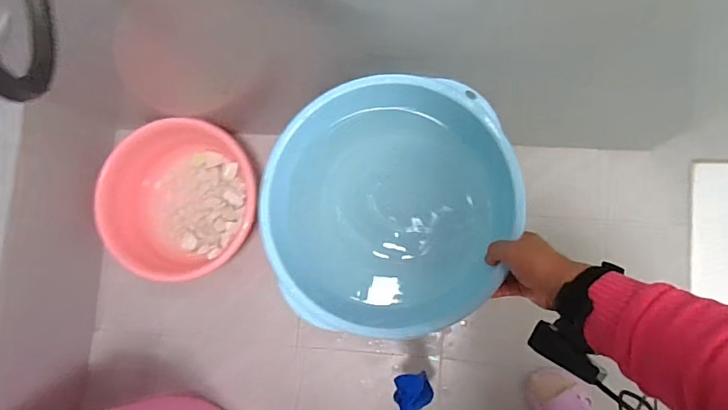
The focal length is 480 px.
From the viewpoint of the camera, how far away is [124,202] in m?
1.019

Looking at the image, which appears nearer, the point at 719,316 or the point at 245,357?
the point at 719,316

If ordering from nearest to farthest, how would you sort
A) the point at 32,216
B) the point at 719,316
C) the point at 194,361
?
the point at 719,316 → the point at 32,216 → the point at 194,361

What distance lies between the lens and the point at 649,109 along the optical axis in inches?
36.40

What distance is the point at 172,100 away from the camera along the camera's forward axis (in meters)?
1.101

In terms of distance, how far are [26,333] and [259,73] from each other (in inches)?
27.13

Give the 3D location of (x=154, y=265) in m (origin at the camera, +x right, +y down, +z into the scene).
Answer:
(-0.426, 0.123, 1.010)

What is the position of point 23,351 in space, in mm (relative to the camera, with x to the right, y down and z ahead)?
(-627, 271, 931)

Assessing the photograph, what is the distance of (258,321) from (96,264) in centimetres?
36.8

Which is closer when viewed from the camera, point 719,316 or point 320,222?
point 719,316

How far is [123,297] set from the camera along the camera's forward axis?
1118 millimetres

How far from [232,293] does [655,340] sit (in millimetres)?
854

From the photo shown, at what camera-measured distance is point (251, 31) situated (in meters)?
1.077

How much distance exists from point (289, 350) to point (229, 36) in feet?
2.264

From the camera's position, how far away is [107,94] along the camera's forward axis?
1.022 meters

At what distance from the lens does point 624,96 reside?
92.7cm

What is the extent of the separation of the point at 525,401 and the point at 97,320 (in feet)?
3.011

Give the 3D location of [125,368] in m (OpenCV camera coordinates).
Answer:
(-0.544, 0.375, 1.137)

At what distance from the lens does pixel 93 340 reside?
3.556 feet

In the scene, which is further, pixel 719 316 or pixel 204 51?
pixel 204 51

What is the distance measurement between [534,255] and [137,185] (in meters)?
0.862

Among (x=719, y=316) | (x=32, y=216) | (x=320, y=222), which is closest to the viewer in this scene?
(x=719, y=316)

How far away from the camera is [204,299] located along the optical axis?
102.2 cm
